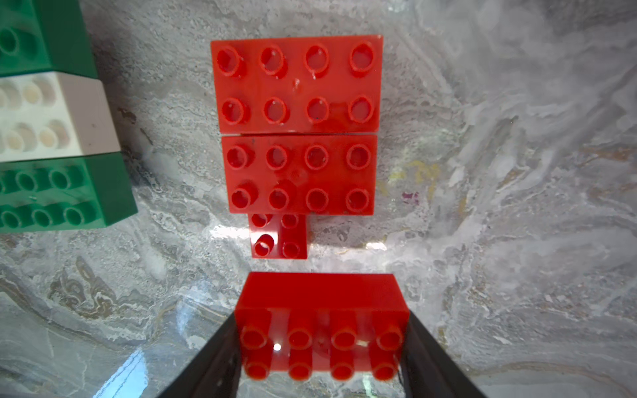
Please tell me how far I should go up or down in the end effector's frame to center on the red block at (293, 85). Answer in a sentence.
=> Move the gripper 0.085 m up.
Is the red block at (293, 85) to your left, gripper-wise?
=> yes
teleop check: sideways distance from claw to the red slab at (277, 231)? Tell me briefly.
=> Best guess: 0.023 m to the left.
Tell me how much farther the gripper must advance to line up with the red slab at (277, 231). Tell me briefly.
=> About 0.037 m along the axis.
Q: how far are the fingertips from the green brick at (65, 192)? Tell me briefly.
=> 0.128 m from the fingertips.
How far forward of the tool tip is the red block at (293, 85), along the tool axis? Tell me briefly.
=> Roughly 0.029 m ahead of the tips.
